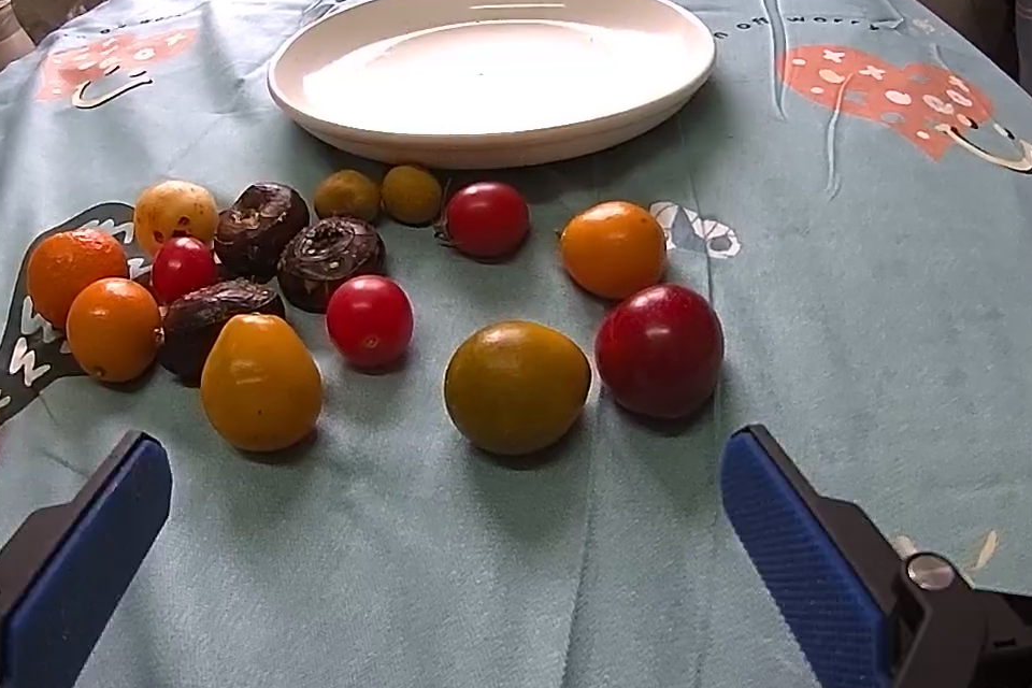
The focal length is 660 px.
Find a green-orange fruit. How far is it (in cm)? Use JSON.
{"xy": [516, 387], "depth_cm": 17.4}
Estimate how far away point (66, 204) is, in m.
0.332
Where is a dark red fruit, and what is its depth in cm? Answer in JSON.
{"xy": [660, 349], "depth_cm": 17.6}
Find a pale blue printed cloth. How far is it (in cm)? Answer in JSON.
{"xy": [941, 298], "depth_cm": 19.4}
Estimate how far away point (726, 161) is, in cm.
28.3
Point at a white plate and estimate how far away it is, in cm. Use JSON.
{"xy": [496, 66], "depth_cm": 39.7}
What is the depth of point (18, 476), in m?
0.188
